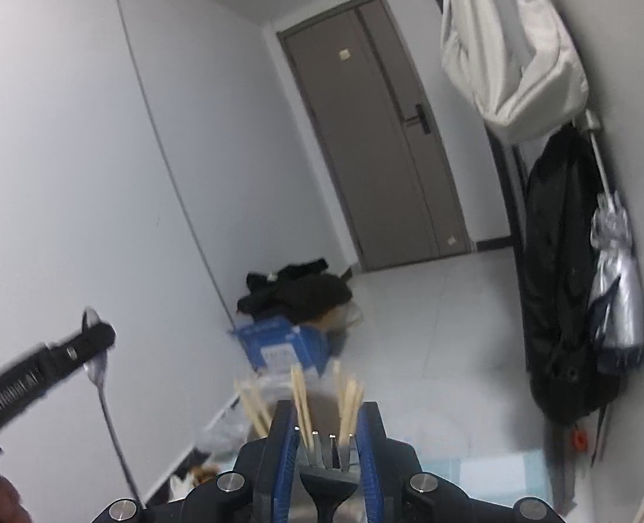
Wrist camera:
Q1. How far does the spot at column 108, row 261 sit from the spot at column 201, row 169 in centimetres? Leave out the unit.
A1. 67.4

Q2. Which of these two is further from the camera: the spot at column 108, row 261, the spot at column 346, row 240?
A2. spot at column 346, row 240

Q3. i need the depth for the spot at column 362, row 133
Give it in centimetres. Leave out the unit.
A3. 247.8

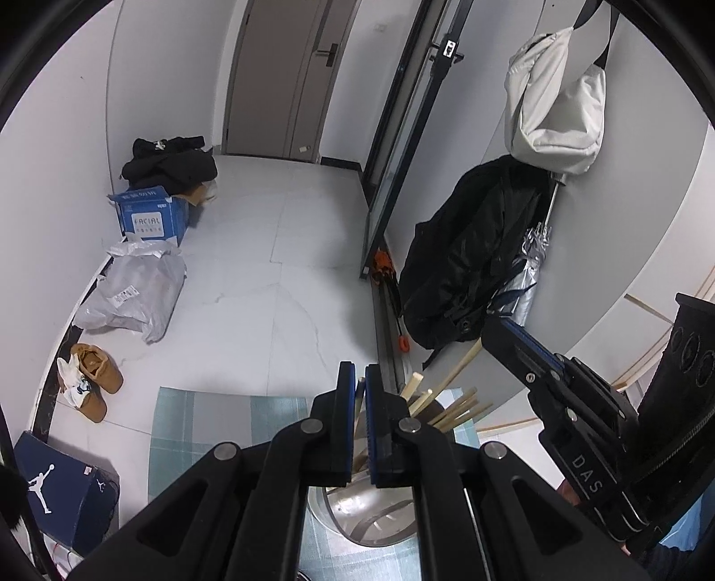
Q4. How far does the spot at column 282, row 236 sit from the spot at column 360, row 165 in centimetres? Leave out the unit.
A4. 133.0

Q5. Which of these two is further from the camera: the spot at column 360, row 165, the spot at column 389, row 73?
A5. spot at column 360, row 165

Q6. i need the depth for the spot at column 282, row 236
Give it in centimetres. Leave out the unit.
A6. 129.9

